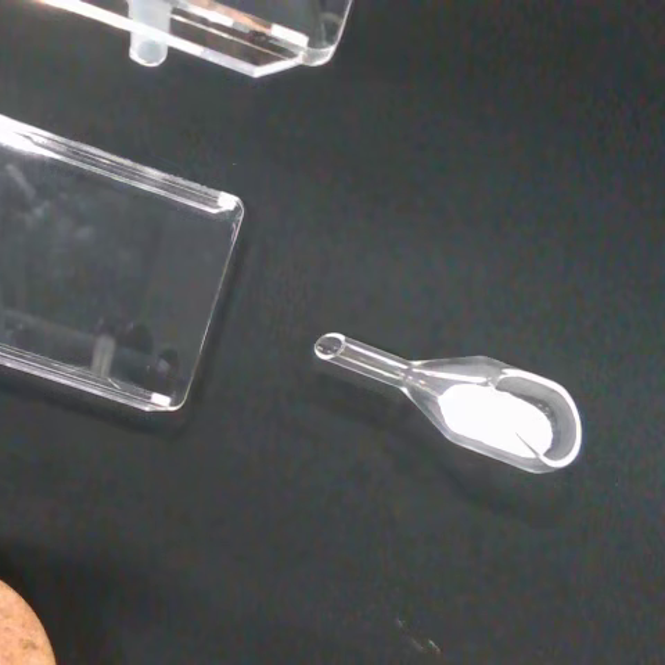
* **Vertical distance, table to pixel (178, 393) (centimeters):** 0.0
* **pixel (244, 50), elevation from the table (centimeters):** 17.8
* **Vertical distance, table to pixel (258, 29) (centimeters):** 18.1
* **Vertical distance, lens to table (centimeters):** 29.9
